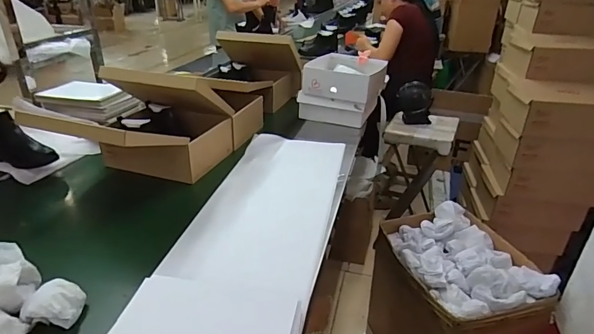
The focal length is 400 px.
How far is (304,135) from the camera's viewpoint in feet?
4.973

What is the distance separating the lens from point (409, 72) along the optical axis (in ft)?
6.608

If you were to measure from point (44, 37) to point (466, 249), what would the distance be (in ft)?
5.416

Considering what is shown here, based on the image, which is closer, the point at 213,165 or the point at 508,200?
the point at 213,165

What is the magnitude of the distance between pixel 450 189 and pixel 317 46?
121.3cm

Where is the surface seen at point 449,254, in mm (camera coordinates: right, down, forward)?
(484, 278, 1255)

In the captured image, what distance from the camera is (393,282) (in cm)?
131.9

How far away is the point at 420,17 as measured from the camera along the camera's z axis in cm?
193.8

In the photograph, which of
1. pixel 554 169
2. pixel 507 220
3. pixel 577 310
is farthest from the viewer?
pixel 507 220

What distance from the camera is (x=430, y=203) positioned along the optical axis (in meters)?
2.196

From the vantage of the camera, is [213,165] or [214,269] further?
[213,165]

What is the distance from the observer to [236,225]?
0.932m

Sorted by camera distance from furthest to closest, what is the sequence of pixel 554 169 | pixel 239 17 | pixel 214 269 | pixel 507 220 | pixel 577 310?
1. pixel 239 17
2. pixel 507 220
3. pixel 554 169
4. pixel 577 310
5. pixel 214 269

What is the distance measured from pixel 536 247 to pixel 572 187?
0.966 ft

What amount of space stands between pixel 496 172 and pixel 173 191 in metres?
1.198

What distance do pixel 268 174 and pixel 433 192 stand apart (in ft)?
5.003

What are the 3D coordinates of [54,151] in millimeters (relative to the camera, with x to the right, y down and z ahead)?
(-689, -43, 1124)

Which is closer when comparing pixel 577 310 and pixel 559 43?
pixel 577 310

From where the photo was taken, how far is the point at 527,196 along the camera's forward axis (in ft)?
4.738

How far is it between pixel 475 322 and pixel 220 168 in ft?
2.771

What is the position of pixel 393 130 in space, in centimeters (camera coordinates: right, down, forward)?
(41.6, -15.6, 170.1)

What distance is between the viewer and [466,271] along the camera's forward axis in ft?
3.774

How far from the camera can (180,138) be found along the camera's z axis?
1.071 meters
